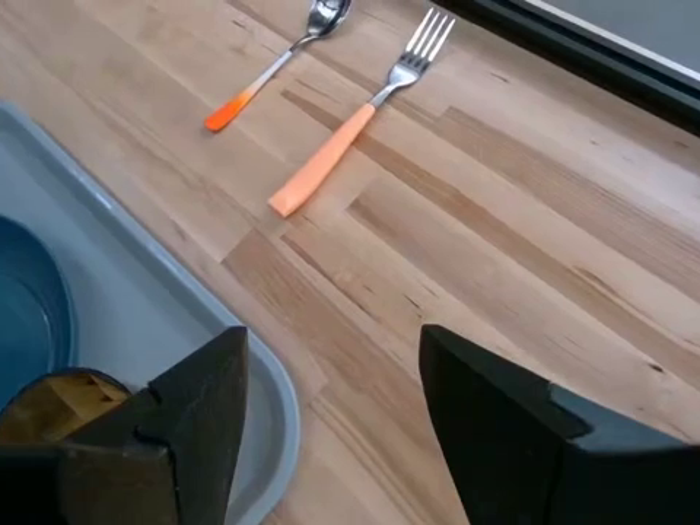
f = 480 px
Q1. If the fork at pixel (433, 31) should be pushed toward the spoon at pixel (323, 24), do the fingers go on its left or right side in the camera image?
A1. Right

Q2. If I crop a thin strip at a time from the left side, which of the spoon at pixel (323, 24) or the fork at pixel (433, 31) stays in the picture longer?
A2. The fork

